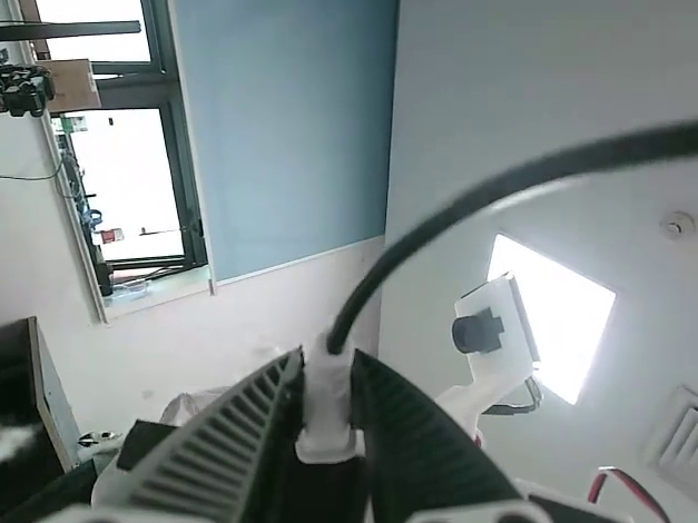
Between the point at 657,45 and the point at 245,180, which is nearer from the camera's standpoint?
the point at 657,45

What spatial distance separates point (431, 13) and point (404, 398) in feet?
7.791

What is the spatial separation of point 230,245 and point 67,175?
760 mm

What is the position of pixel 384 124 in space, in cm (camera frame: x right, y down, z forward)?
(18.1, -70.1, 257.0)

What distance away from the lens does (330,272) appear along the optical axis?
2956 millimetres

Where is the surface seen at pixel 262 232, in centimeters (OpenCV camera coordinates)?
(-43.0, -14.6, 248.7)

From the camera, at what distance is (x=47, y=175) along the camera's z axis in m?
2.069

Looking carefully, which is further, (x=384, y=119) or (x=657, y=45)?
(x=384, y=119)

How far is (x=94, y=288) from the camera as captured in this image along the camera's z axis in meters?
2.345

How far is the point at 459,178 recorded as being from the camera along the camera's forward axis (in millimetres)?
2247

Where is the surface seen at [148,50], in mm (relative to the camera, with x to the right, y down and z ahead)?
(-866, -911, 2183)

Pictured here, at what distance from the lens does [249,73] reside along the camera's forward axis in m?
2.130

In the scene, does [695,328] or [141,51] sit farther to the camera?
[141,51]

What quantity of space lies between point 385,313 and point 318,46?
1633 mm

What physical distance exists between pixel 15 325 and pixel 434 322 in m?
2.019

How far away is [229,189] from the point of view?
2300 millimetres

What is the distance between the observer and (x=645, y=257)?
5.397 ft

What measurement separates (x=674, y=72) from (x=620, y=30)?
0.723ft

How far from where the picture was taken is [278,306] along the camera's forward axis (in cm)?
288.9

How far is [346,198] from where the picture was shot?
266.2 centimetres

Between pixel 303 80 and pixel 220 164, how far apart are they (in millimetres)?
525
